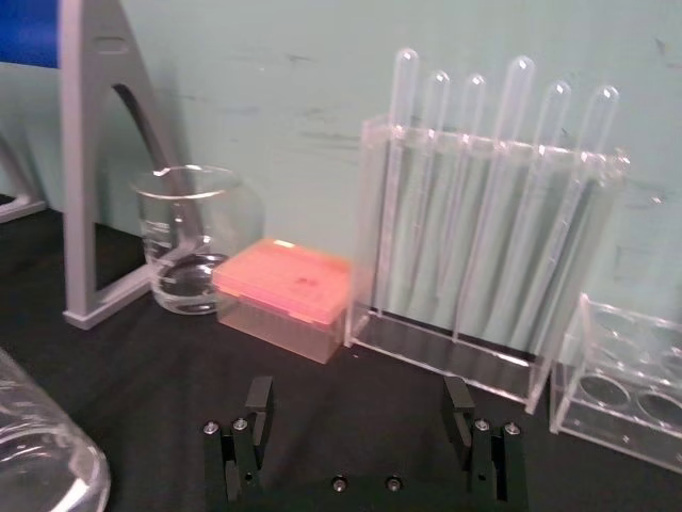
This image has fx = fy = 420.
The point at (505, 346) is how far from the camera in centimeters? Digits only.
36.6
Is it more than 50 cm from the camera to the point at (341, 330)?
No
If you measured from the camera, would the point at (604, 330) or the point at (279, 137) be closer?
point at (604, 330)
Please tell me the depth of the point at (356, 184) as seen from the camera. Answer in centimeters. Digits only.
37.2
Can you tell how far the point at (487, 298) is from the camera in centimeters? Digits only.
35.7
